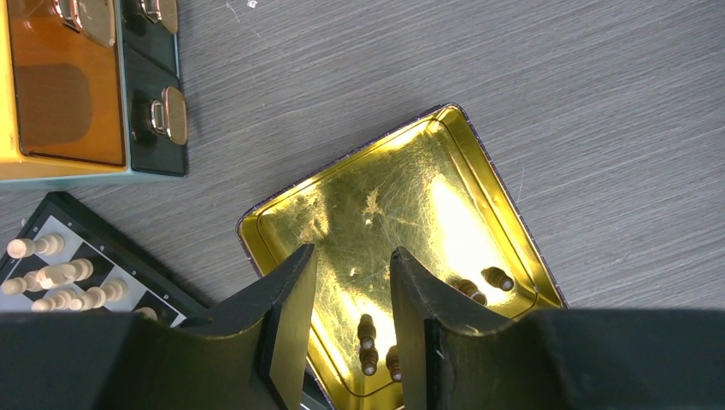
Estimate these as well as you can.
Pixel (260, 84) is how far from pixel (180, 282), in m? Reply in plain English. 0.173 m
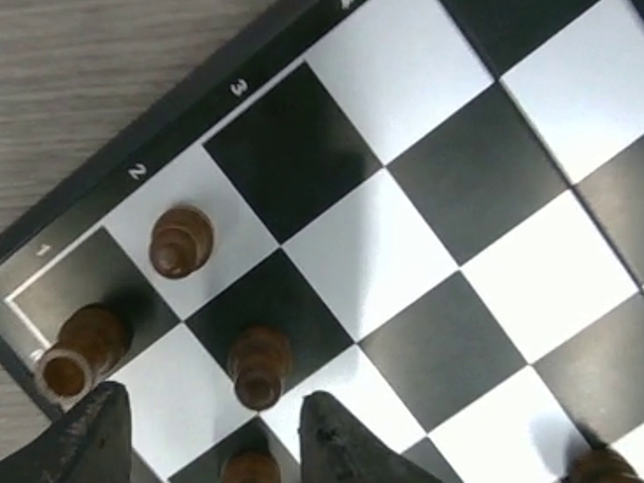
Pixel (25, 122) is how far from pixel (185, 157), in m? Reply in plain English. 0.047 m
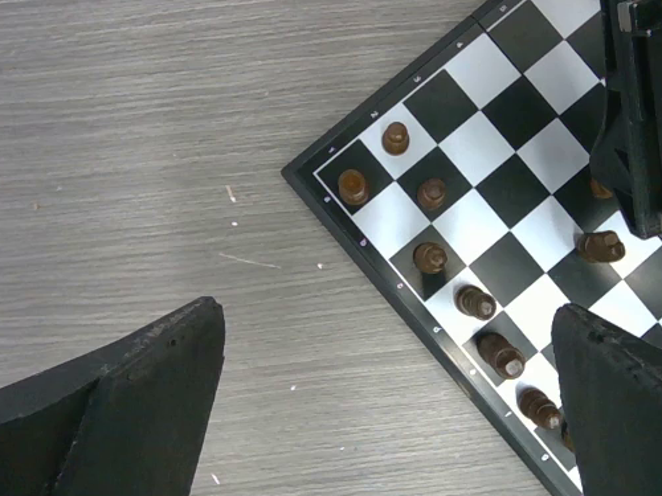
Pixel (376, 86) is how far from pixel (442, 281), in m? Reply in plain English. 0.122 m
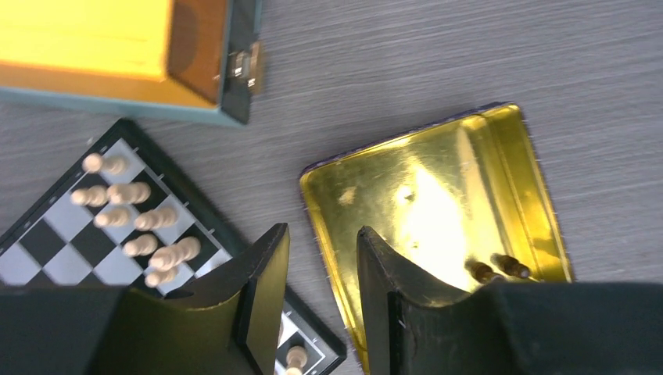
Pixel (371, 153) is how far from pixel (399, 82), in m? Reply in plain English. 0.067 m
